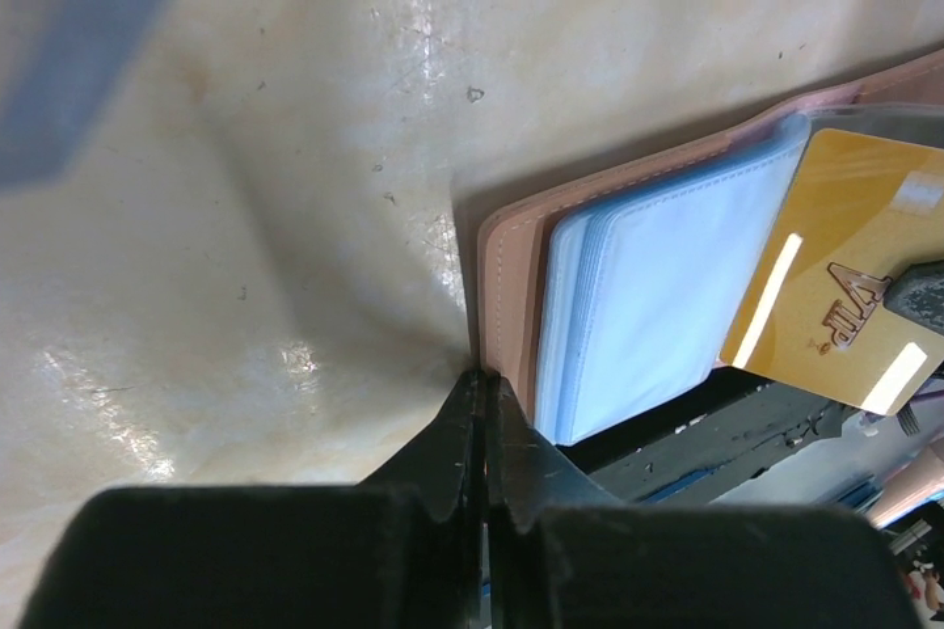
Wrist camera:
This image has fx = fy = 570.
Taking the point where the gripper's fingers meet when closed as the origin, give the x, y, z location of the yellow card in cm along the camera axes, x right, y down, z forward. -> (10.0, -4.6, -1.3)
